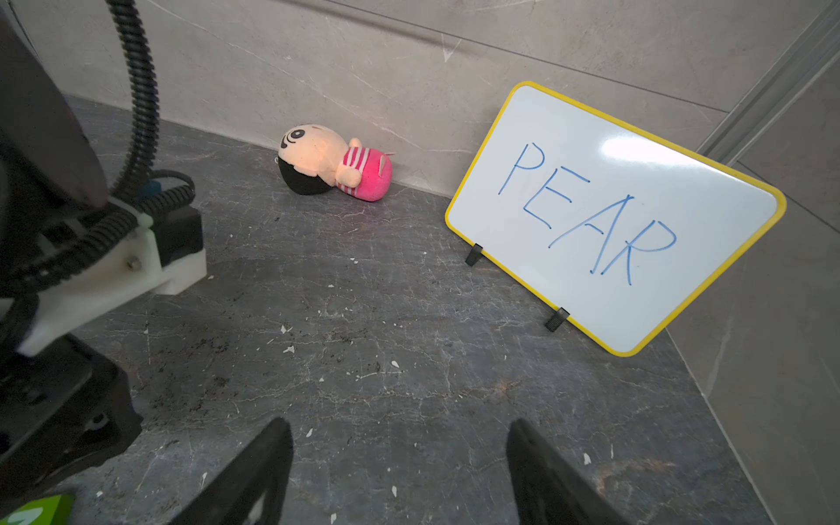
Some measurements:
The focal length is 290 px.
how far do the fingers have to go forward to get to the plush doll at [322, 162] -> The plush doll at [322, 162] is 38.2 cm ahead.
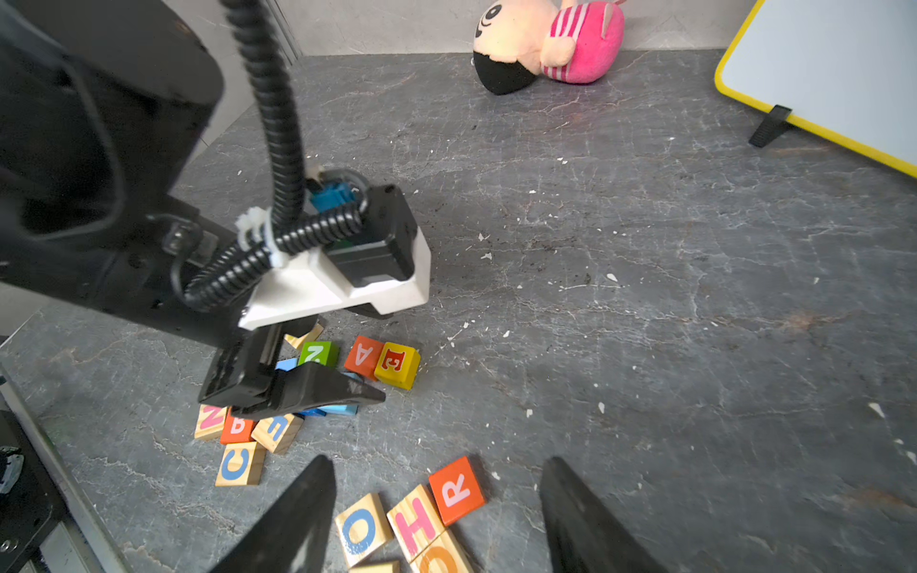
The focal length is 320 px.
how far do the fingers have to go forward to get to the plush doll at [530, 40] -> The plush doll at [530, 40] is 40.0 cm ahead.
